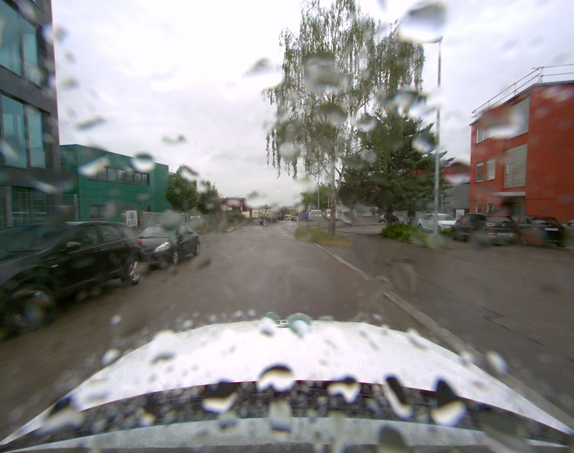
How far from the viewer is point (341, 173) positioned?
51.1 feet

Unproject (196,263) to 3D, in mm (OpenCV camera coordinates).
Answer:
(-3194, 1301, 9294)

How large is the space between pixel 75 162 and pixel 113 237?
24770 millimetres

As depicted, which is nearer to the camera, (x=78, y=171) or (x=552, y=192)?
(x=552, y=192)

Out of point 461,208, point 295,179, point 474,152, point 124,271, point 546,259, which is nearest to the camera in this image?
point 124,271

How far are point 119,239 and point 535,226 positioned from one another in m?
17.3

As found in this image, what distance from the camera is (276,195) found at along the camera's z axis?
63.1 metres

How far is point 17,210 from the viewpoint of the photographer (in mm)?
7667

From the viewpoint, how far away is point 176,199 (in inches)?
1306

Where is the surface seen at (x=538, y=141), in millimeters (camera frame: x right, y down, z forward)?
(15746, -5237, 16595)

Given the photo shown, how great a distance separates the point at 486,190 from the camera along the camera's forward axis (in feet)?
72.3

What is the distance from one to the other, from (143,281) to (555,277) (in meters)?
9.74

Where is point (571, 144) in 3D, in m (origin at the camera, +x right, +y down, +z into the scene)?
(17.46, -4.98, 16.31)

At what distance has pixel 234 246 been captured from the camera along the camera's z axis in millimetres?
15158

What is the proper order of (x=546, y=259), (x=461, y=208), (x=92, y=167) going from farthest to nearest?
(x=461, y=208), (x=92, y=167), (x=546, y=259)

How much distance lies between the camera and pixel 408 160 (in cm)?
1469

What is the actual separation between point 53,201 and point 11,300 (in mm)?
14012

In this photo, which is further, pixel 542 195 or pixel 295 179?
pixel 542 195

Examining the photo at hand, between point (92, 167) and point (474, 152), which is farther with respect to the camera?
point (92, 167)

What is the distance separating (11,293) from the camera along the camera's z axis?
3.55m

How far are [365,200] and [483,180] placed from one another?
1258 centimetres

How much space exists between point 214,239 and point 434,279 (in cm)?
1732

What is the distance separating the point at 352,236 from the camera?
1816 centimetres
